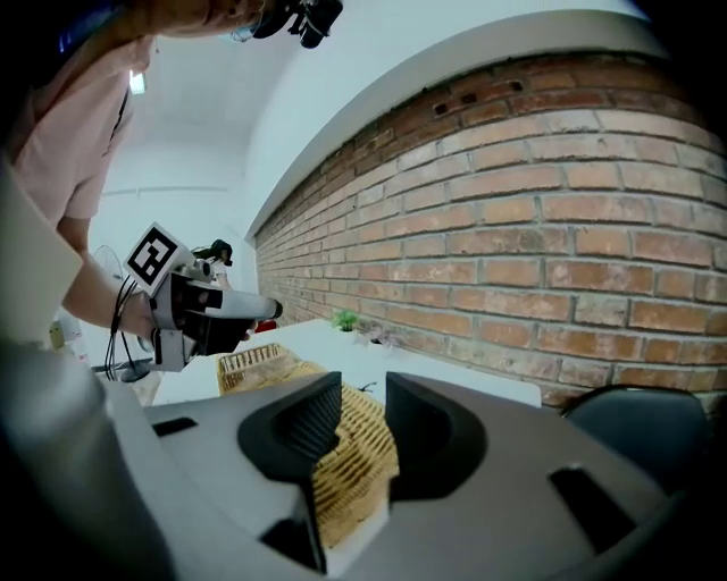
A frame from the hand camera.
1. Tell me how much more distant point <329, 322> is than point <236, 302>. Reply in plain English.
With point <236, 302> set to zero depth, point <329, 322> sits at 0.560 m.
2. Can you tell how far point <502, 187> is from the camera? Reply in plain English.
Measured from the camera, point <502, 187> is 0.246 m away.
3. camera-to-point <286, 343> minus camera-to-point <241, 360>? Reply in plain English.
The depth offset of point <286, 343> relative to point <241, 360> is 0.246 m.
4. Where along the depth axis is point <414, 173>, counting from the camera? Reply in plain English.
Relative to the camera, point <414, 173> sits at a depth of 0.377 m.
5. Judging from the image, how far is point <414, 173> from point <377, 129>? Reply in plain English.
In the real scene, point <414, 173> and point <377, 129> are separated by 0.233 m, point to point.
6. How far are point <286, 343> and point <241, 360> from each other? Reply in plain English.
The segment joining point <286, 343> and point <241, 360> has a length of 0.251 m.
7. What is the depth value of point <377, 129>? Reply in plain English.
From the lens, point <377, 129> is about 0.428 m away.
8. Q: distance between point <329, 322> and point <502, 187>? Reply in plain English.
In the real scene, point <329, 322> and point <502, 187> are separated by 0.703 m, point to point.
